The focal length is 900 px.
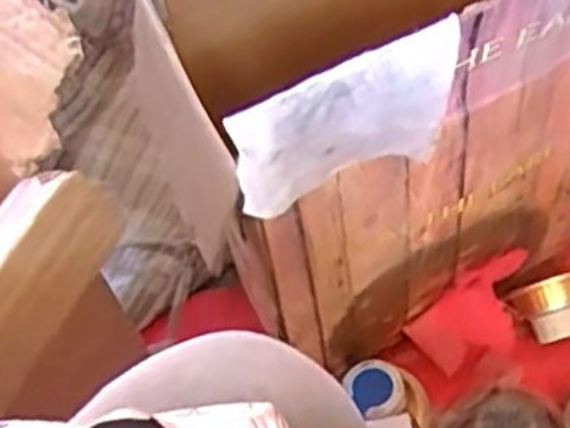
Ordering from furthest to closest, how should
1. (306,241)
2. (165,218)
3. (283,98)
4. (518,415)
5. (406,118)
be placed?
(165,218) > (518,415) > (306,241) > (406,118) > (283,98)

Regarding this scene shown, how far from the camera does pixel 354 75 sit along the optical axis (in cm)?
48.4

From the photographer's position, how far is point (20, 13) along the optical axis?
0.56 metres

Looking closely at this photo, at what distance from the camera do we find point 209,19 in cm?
78.7

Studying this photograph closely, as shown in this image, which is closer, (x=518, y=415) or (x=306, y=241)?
(x=306, y=241)

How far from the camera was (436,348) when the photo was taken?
849mm

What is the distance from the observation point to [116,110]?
1046mm

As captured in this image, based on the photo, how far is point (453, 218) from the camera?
699mm

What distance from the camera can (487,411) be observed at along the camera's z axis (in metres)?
0.80

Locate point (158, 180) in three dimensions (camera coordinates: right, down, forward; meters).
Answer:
(-0.138, -0.037, 1.007)

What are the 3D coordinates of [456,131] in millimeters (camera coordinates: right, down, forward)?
(117, -56, 606)

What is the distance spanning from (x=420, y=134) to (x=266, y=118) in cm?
11.4

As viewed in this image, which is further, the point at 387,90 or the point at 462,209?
the point at 462,209

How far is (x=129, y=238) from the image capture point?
1.00 m

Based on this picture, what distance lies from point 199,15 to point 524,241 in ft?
1.15

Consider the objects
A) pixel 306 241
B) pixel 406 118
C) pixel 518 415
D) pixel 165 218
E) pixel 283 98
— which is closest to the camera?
pixel 283 98

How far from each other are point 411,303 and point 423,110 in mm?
302

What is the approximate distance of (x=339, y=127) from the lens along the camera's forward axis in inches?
20.24

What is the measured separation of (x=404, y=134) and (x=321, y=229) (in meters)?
0.12

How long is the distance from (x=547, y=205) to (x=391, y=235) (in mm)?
177

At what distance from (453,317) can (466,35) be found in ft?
1.23

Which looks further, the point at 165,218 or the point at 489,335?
the point at 165,218

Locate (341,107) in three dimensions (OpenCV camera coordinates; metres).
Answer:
(0.031, -0.059, 0.500)
